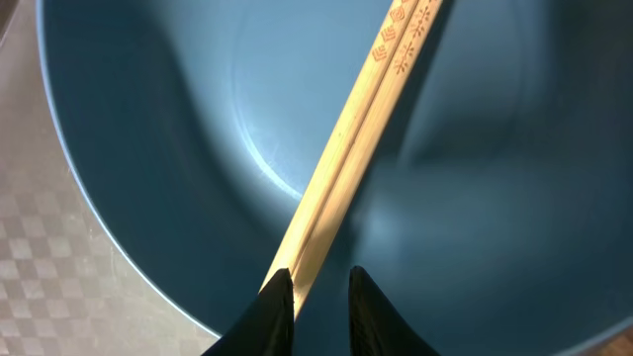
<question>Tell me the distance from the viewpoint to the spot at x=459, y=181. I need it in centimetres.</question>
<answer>Approx. 13.1 centimeters.</answer>
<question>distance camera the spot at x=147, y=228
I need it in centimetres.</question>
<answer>Approx. 11.7 centimeters.</answer>
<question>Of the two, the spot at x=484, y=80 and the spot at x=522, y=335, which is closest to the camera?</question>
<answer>The spot at x=522, y=335.</answer>
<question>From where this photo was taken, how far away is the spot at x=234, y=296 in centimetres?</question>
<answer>Approx. 12.3 centimeters.</answer>
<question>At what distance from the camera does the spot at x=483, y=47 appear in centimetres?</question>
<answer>Approx. 12.0 centimeters.</answer>
